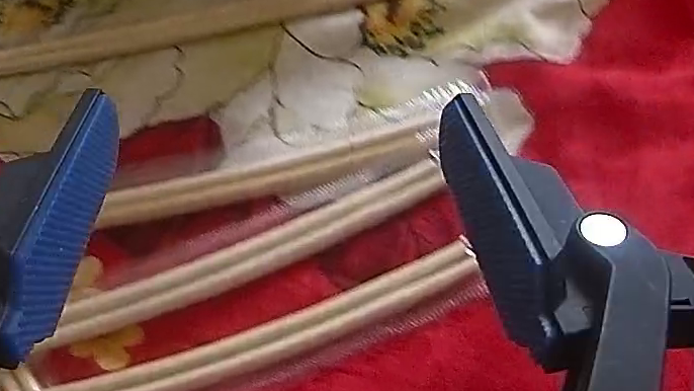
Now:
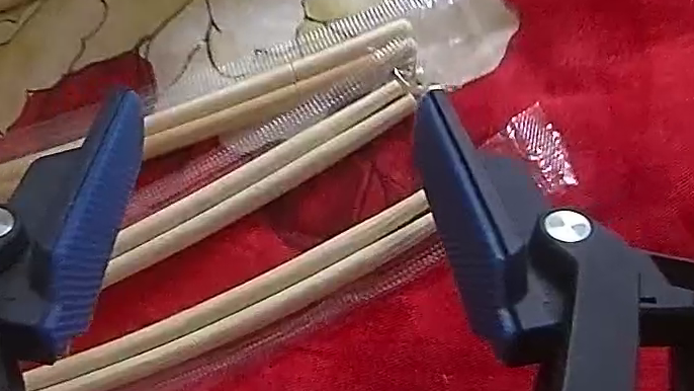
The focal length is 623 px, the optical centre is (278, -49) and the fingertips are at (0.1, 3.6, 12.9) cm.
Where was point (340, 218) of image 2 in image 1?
[379, 265]
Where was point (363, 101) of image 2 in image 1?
[403, 174]
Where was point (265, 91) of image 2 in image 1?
[320, 160]
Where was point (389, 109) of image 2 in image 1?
[424, 184]
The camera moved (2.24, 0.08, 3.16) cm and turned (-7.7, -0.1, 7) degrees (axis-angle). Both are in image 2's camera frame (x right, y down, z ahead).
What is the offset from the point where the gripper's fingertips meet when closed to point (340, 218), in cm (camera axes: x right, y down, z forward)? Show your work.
In image 1: (379, 265)
Lens distortion: too large to triangulate
Depth ≈ 12.9 cm
Right of the camera ≈ 1.4 cm
Down from the camera ≈ 5.9 cm
From the fingertips = (right, down, depth) - fingertips = (1.4, 5.9, 12.9) - (0.1, 3.6, 12.9) = (1.3, 2.3, 0.0) cm
If I closed now, would that point be between the fingertips? no
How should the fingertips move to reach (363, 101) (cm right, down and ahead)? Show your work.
In image 1: (403, 174)
Lens distortion: too large to triangulate
Depth ≈ 14.3 cm
Right of the camera = (x - centre x) · depth / focal length = (363 - 278) · 14.3 / 623 = 2.0 cm
Down from the camera = (y - centre y) · depth / focal length = (101 - (-49)) · 14.3 / 623 = 3.4 cm
From the fingertips = (right, down, depth) - fingertips = (2.0, 3.4, 14.3) - (0.1, 3.6, 12.9) = (1.9, -0.2, 1.4) cm
If I closed now, would that point be between the fingertips? maybe
